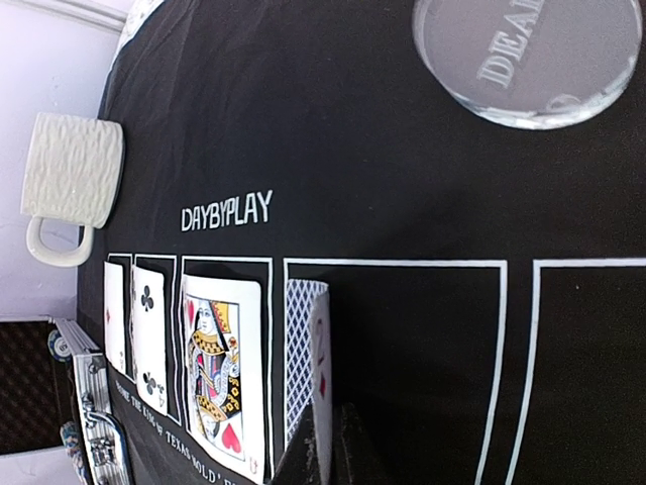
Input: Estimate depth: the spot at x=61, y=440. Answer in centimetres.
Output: 35.0cm
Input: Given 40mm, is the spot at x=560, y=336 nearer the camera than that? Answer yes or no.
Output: No
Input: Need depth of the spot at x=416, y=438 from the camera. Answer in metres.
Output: 0.079m
